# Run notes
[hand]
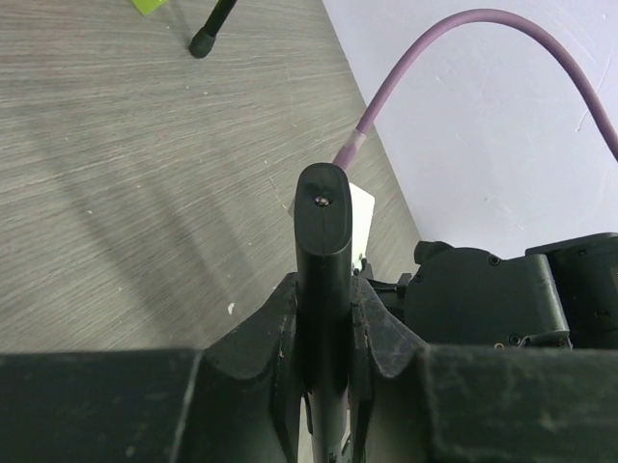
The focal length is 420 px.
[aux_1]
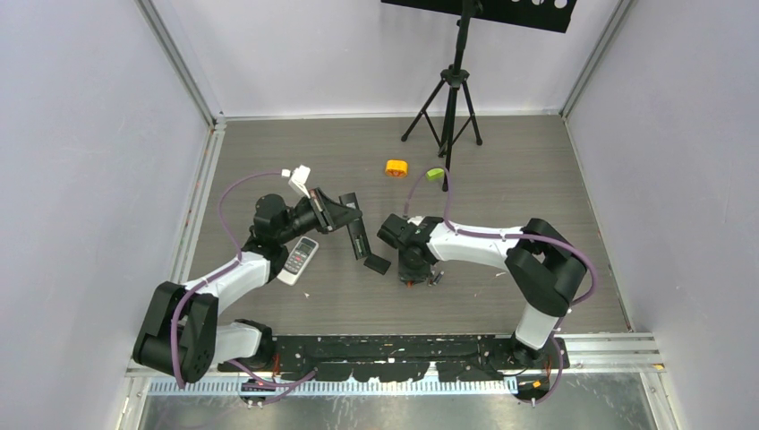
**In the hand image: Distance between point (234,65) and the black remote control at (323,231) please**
about 406 mm

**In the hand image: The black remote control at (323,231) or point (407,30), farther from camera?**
point (407,30)

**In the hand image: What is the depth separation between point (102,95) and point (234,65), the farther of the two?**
about 143 mm

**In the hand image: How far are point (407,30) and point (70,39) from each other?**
about 562 mm

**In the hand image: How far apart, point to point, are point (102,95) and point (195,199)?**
about 101 mm

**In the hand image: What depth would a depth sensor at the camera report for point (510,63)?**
about 659 mm

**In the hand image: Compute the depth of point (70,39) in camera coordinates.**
about 299 mm

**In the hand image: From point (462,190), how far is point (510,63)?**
about 227 mm

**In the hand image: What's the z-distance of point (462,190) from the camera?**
about 760 mm

